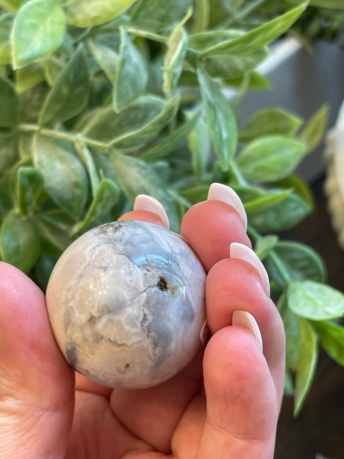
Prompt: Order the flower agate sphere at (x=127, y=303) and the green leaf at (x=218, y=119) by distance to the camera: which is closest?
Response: the flower agate sphere

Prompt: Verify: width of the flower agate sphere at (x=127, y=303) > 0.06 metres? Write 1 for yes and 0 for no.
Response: 0

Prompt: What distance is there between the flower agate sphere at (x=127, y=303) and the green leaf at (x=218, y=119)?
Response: 0.067 metres

